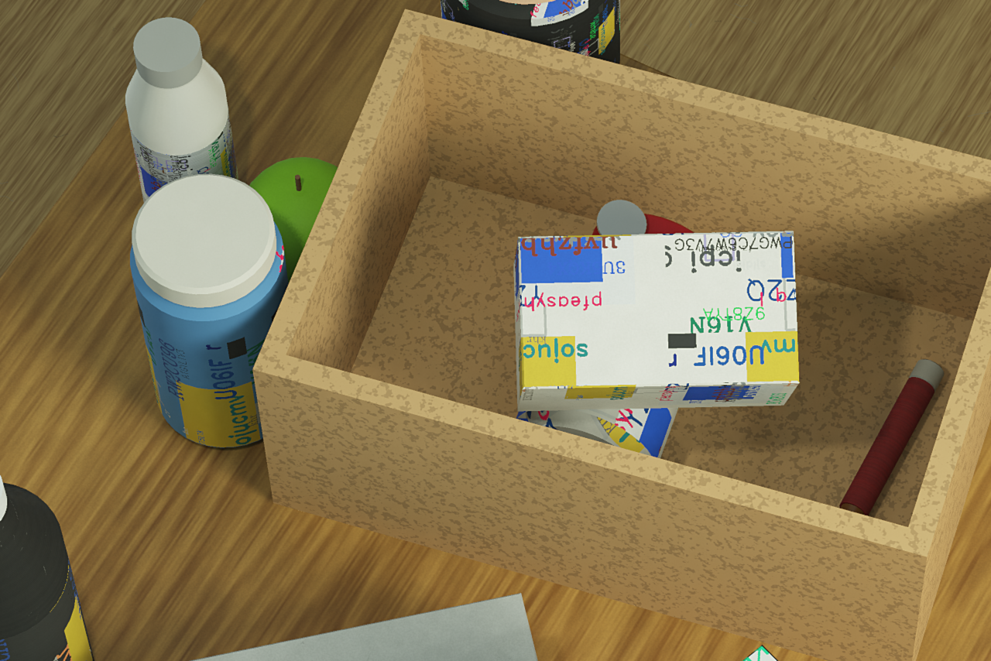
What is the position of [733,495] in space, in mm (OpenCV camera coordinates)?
(100, 70, 1660)

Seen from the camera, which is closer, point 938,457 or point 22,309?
point 938,457

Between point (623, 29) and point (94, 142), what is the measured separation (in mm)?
395

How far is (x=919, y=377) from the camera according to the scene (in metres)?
1.808

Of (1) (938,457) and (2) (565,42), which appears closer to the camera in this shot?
(1) (938,457)

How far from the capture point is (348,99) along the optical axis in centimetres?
191.5

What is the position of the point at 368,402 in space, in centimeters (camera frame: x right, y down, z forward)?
(-5.5, 3.1, 168.9)

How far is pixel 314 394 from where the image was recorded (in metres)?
1.699

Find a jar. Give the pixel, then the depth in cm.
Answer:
[207, 302], 170.6 cm

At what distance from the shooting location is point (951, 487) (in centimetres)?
167.3

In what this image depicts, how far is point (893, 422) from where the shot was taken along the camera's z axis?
179.5 centimetres

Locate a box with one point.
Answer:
(655,320)

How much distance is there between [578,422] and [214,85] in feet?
0.755

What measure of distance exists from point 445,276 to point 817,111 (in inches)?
40.53

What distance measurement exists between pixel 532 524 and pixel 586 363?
0.095 m

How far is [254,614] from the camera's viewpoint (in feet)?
5.812

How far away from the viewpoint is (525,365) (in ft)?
5.498

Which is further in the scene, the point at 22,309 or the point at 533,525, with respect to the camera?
the point at 22,309

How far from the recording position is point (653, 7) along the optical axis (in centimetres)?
289.7
